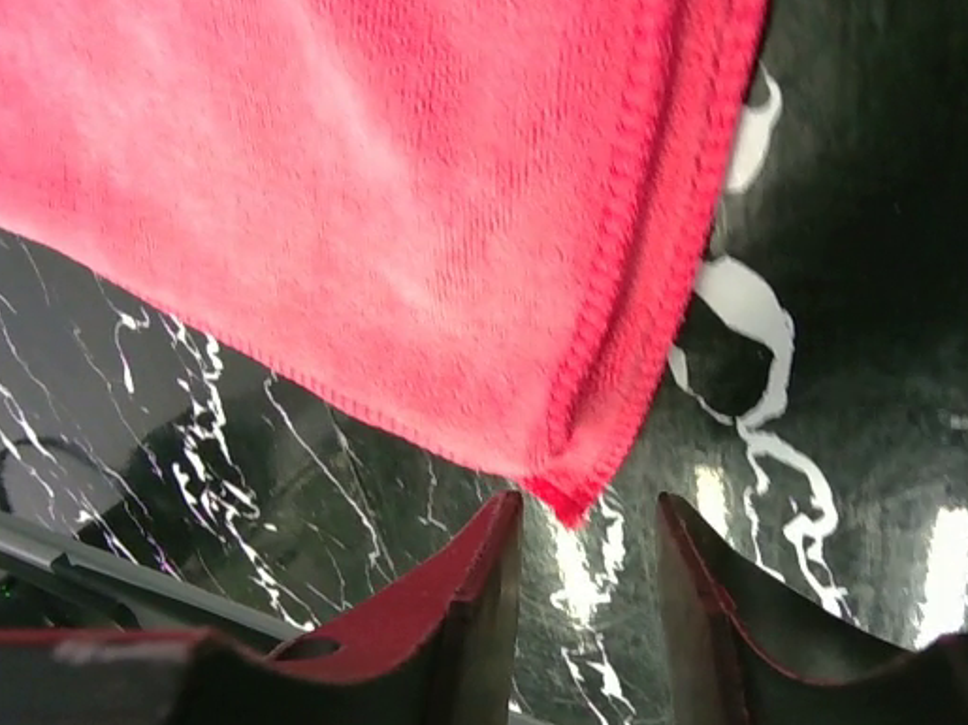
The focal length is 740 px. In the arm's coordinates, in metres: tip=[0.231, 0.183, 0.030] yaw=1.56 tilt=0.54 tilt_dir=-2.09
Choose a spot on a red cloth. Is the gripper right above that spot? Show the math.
Red cloth: pixel (424, 179)
Spot straight below the gripper: (627, 460)
Gap right in the image ≈ -0.043 m
Gap up in the image ≈ 0.058 m
Image right, in the arm's axes = (cos(yaw), sin(yaw)) = (cos(1.56), sin(1.56)) = (0.011, 1.000)
Image up, in the arm's axes = (-sin(yaw), cos(yaw)) = (-1.000, 0.011)
Move = gap right · image right + gap up · image up = -0.043 · (0.011, 1.000) + 0.058 · (-1.000, 0.011) = (-0.058, -0.042) m
New position = tip + move = (0.231, 0.183) + (-0.058, -0.042) = (0.173, 0.141) m
Length of the move = √((-0.058)² + (-0.042)²) = 0.072 m
Lined up (within 0.02 m)? 0.072 ≥ 0.02, so no
